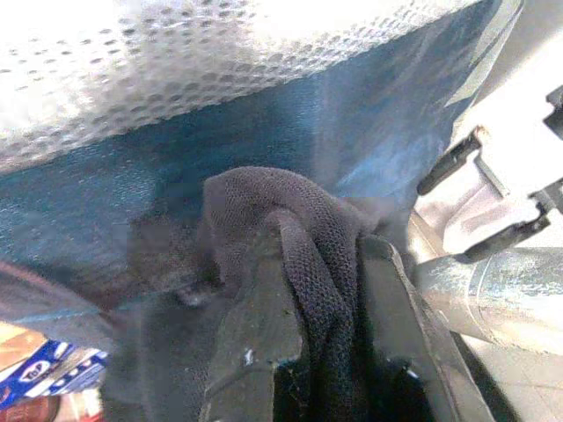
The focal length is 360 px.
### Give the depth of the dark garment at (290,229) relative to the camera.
approximately 7.9 centimeters

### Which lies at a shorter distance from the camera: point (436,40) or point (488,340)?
point (436,40)

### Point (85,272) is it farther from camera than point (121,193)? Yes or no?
yes

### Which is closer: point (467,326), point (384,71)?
point (384,71)

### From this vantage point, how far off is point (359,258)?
approximately 7.6 centimeters

